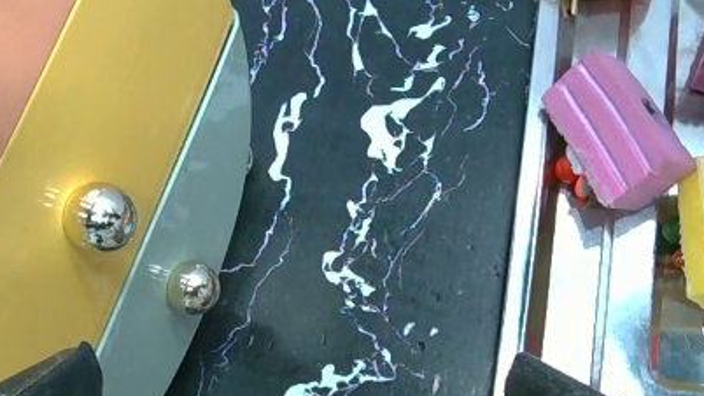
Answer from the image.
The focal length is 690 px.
The camera sees the pink sweet at (617, 130) at a depth of 29.0 centimetres.
End to end, the pink sweet at (617, 130) spans about 6.8 centimetres.
Seen from the camera, the tray lies at a depth of 30.7 centimetres.
